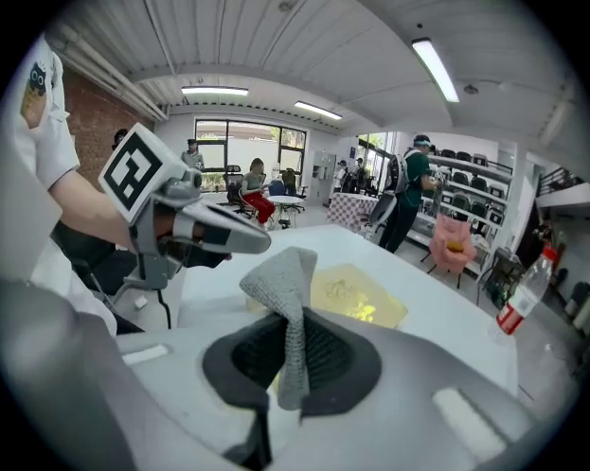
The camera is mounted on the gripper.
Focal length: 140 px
Find the distance between the book located at (359, 296) and the camera. Use millimeters. Answer in a sentence. The image puts the book located at (359, 296) at a depth of 226 mm.
Find the distance between the spot at (243, 140) and the camera. Use millimeters. Answer in a sentence. The image puts the spot at (243, 140) at a depth of 3857 mm.
Find the distance between the spot at (230, 288) and the camera. Use millimeters. Answer in a sentence. The image puts the spot at (230, 288) at a depth of 282 mm.
Find the distance between the spot at (239, 162) and the camera. Use millimeters. Answer in a sentence. The image puts the spot at (239, 162) at a depth of 4048 mm.
Find the distance between the spot at (204, 296) and the camera. Use millimeters. Answer in a sentence. The image puts the spot at (204, 296) at a depth of 252 mm.
Find the distance between the spot at (289, 153) and the camera. Use millimeters. Answer in a sentence. The image puts the spot at (289, 153) at a depth of 4583 mm.
How far into the scene is the spot at (209, 217), counting from the camera, in millimeters? Answer in a sentence. The distance from the camera to the spot at (209, 217) is 135 mm.
